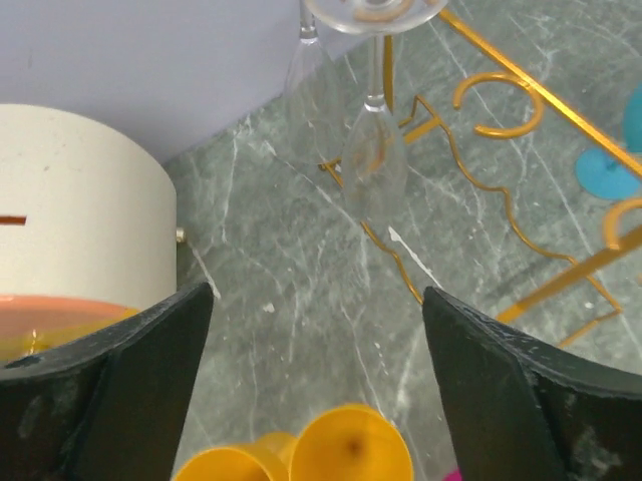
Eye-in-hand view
Measure how far the yellow cups located at (x=346, y=446) and the surface at (x=196, y=297) are from each other.
(A) 11 inches
(B) 21 inches
(A)
Work out whether the cream drum located at (x=80, y=231) or the yellow cups located at (x=346, y=446) is the more distant one.
(A) the cream drum
(B) the yellow cups
(B)
Measure how far the cream drum located at (x=80, y=231) and the surface at (x=353, y=380) are from each other.
(A) 23 inches
(B) 12 inches
(C) 6 inches
(D) 43 inches
(B)
